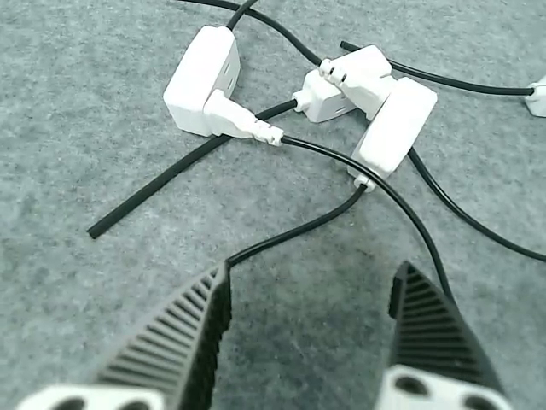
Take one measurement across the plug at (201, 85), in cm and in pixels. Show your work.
True span ≈ 5.5 cm
Edge pixels: (180, 128), (229, 29)
Span in pixels = √((229 - 180)² + (128 - 29)²) = 110 px
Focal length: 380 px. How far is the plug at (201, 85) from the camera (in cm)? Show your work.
Distance = focal length × true span / span in pixels = 380 × 5.5 / 110 = 19.0 cm
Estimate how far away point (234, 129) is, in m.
0.189
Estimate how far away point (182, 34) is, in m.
0.245
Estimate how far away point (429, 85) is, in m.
0.260
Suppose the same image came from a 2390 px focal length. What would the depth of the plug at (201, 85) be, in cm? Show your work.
Distance = focal length × true span / span in pixels = 2390 × 5.5 / 110 = 119.5 cm
